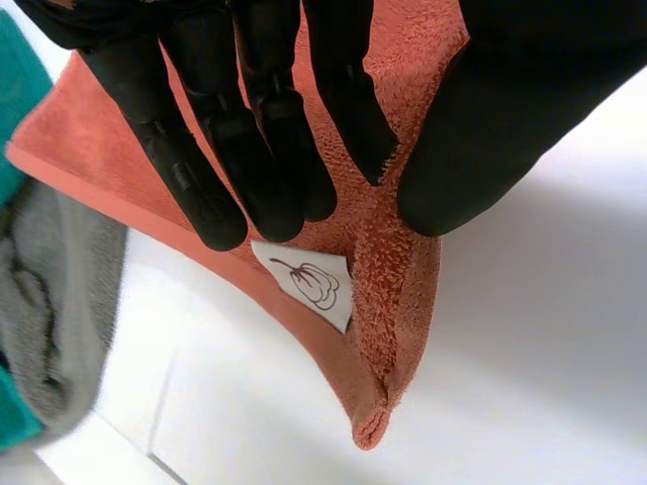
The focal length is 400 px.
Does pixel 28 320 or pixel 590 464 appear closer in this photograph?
pixel 590 464

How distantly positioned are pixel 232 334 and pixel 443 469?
0.14m

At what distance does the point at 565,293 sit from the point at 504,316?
1.06 inches

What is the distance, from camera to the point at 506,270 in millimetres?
180

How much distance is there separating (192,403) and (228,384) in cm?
3.4

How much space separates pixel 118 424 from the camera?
0.29m

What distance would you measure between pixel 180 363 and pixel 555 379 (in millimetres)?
218

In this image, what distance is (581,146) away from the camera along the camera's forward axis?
0.17 m

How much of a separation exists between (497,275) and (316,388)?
4.51 inches

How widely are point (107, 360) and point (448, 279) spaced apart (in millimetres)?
255

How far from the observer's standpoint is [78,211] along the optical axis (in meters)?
0.32

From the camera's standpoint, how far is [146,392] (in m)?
0.28

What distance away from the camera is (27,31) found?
15.01 inches

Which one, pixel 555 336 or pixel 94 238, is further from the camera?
pixel 94 238

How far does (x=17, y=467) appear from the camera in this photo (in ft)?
1.04

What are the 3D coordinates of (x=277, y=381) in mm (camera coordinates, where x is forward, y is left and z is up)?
(232, 28, -80)

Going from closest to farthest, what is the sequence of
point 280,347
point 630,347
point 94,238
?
point 630,347 < point 280,347 < point 94,238

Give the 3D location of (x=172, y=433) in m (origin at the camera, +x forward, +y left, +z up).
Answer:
(0.265, 0.102, -0.127)

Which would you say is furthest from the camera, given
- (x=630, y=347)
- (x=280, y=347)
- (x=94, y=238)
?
(x=94, y=238)

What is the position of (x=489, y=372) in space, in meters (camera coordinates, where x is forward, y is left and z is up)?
(0.181, -0.076, -0.058)

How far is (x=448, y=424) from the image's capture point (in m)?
0.19

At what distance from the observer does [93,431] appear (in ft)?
0.98

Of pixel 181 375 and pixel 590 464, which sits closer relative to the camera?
pixel 590 464
